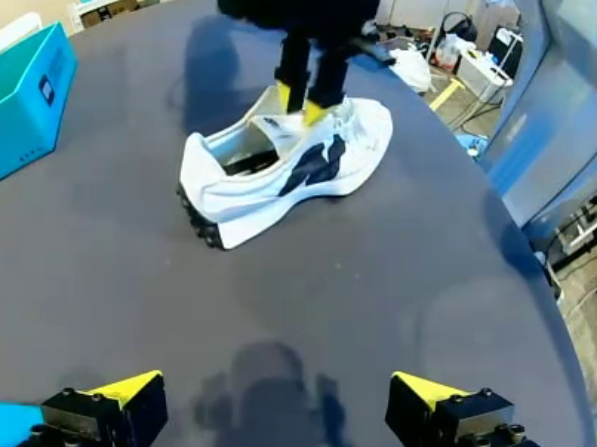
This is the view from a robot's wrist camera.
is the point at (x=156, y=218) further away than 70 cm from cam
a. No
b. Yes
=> a. No
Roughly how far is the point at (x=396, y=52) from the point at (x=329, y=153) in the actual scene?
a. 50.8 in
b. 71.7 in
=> b. 71.7 in
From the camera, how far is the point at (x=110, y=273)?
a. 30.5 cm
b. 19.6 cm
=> a. 30.5 cm
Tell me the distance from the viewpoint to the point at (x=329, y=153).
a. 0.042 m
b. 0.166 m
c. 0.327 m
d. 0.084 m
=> c. 0.327 m
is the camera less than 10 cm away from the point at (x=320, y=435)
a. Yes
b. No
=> b. No
